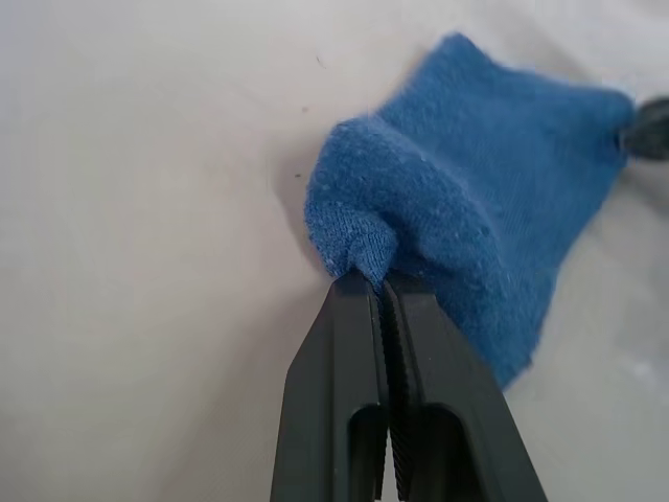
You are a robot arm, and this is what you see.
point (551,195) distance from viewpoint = 0.135 meters
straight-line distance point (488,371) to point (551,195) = 0.092 meters
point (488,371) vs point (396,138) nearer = Point (488,371)
